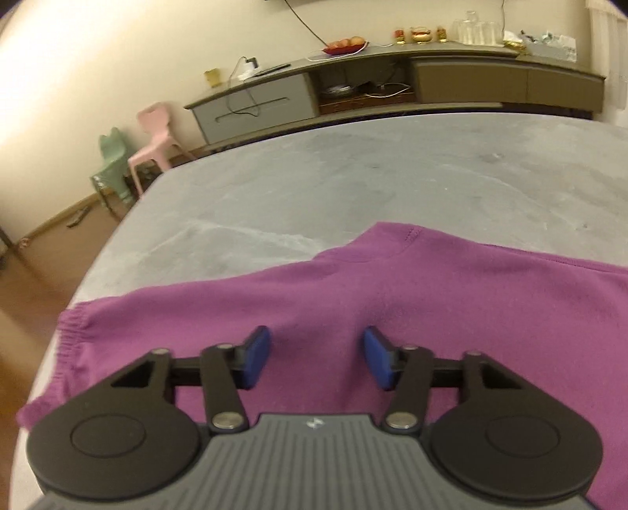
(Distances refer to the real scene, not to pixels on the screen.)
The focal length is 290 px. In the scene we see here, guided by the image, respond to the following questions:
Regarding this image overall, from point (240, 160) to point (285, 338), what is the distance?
34.4 centimetres

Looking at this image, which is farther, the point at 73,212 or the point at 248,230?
the point at 73,212

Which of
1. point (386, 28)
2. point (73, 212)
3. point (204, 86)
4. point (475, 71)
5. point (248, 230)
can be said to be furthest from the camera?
point (73, 212)

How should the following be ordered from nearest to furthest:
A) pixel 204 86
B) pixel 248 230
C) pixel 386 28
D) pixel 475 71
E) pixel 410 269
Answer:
1. pixel 410 269
2. pixel 248 230
3. pixel 475 71
4. pixel 386 28
5. pixel 204 86

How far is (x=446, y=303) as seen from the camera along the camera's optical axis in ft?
0.51

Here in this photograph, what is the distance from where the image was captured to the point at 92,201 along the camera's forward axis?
2269 mm

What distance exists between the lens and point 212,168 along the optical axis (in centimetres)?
42.6

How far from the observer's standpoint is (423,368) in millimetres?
83

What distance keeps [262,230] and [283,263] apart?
2.21 inches

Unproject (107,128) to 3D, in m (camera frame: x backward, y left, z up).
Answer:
(-1.748, 1.719, 1.133)

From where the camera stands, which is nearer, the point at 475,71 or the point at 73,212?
the point at 475,71

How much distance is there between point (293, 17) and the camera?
119.6 centimetres

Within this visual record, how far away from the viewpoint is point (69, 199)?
2.30 m

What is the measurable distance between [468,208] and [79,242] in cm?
255.4

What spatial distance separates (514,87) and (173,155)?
2226mm

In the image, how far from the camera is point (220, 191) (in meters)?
0.36

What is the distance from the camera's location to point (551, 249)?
178mm

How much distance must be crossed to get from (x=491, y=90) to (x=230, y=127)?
1.36 metres

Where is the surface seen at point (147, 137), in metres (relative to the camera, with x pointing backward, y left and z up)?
(-1.845, 1.314, 1.000)

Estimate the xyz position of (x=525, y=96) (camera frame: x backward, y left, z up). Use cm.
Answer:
(-100.2, -105.2, 85.4)

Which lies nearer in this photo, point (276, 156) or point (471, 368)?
point (471, 368)

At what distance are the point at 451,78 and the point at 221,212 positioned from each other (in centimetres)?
131.6

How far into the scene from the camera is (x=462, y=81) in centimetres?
104.6
